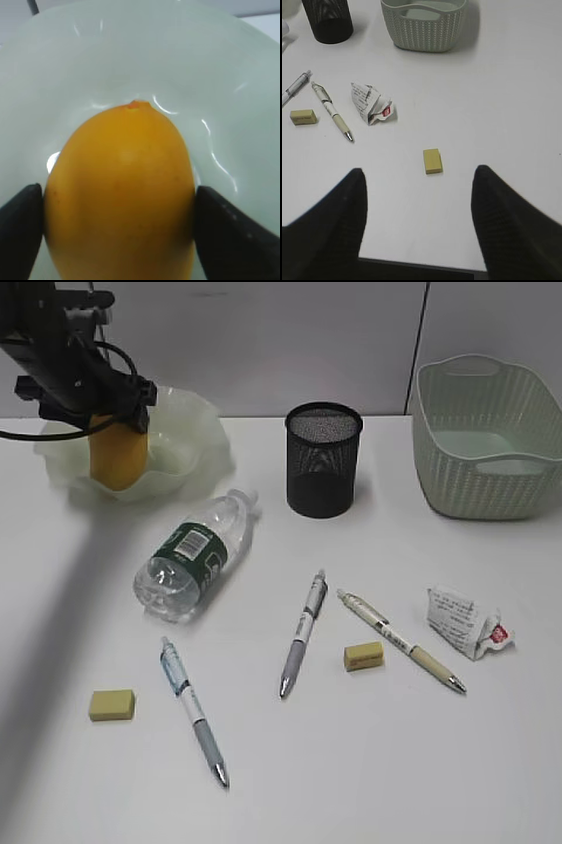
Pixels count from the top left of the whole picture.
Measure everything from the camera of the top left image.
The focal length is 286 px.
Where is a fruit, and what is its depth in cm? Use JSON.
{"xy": [119, 193], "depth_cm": 9.5}
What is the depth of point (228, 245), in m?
0.088
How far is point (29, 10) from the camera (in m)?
0.175
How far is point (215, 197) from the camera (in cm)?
10.5
